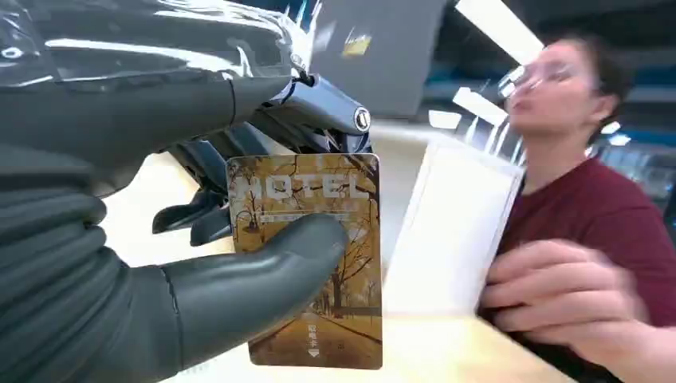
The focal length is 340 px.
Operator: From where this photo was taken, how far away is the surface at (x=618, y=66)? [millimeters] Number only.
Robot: 526
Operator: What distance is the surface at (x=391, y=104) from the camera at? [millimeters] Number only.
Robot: 407
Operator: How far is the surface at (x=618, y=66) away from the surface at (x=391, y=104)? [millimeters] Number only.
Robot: 400
